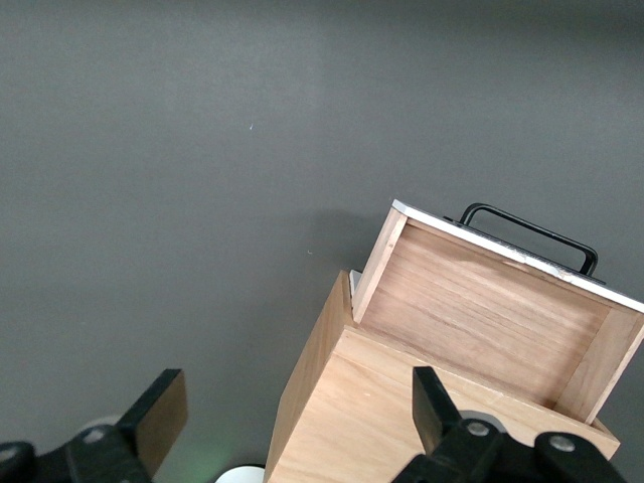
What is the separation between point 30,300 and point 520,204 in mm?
799

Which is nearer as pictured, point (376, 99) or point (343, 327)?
point (343, 327)

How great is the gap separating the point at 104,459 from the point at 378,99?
53.9 cm

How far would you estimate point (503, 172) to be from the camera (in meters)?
0.570

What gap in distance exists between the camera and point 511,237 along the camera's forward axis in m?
0.593

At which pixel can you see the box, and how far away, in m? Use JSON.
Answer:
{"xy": [403, 422], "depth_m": 0.434}

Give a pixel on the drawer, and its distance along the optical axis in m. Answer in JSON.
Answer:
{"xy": [482, 313], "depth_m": 0.486}

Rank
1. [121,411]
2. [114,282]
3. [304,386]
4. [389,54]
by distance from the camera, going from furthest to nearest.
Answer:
[121,411] → [114,282] → [389,54] → [304,386]

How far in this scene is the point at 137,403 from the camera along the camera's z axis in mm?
125

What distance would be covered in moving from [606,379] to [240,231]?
51.9 centimetres

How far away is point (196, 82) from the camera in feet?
1.808

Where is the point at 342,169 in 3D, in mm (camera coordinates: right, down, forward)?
(26, -112, 575)

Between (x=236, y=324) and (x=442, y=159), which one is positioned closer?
(x=442, y=159)

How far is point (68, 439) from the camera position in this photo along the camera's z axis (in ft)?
2.320

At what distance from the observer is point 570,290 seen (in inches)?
18.82

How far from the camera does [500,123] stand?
55.3 cm

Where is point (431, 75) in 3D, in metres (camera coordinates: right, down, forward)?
(0.148, -0.237, 0.540)

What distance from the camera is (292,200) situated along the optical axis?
0.589 meters

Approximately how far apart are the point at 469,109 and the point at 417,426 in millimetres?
511
